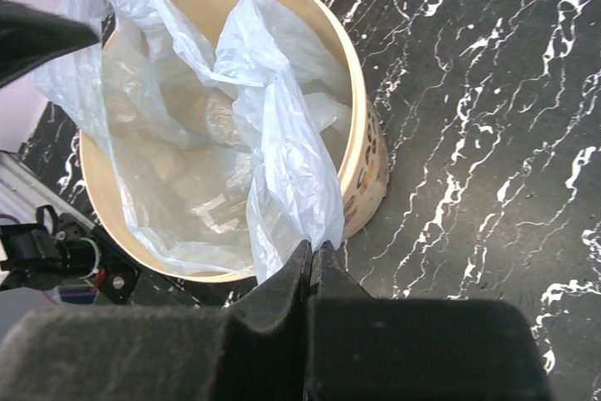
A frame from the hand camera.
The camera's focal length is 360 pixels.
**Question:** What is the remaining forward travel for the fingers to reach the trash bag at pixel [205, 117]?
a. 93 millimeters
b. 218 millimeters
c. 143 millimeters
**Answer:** b

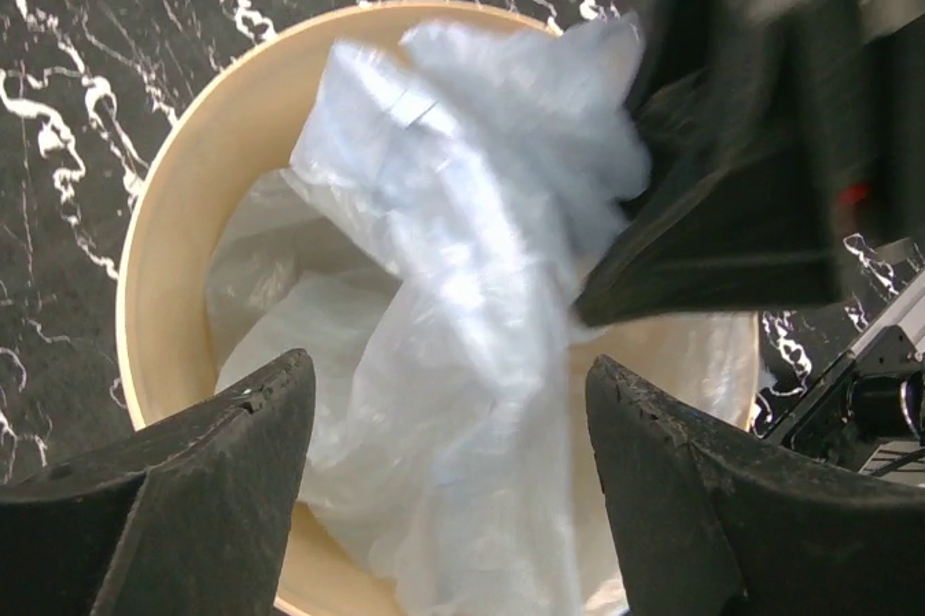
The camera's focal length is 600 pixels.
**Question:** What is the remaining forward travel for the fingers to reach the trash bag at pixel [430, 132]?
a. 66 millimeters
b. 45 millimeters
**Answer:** a

